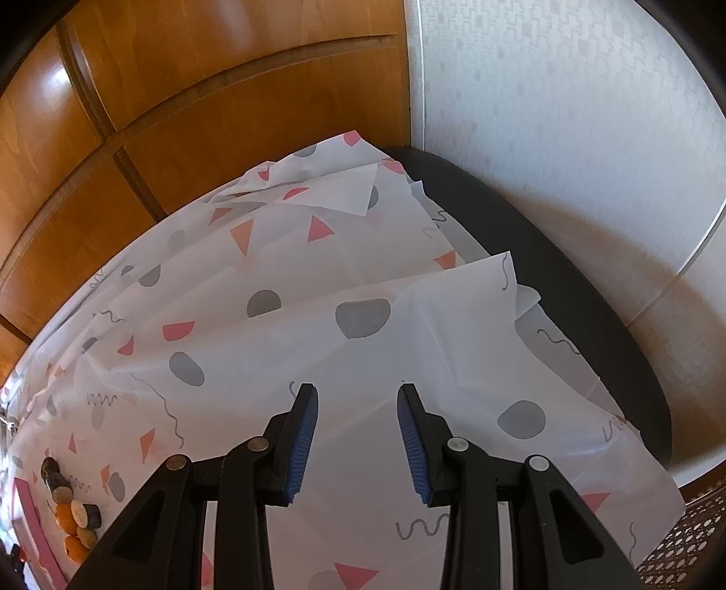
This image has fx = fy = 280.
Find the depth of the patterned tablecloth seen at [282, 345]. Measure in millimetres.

163mm.

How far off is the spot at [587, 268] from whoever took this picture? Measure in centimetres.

Its depth is about 22.2cm.

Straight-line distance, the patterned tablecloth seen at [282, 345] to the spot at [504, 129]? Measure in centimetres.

32.2cm or so.

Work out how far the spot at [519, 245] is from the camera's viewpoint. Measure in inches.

It's roughly 9.4in from the lens.

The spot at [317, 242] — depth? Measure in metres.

0.242m, roughly.

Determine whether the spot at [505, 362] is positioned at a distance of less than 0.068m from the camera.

Nope.

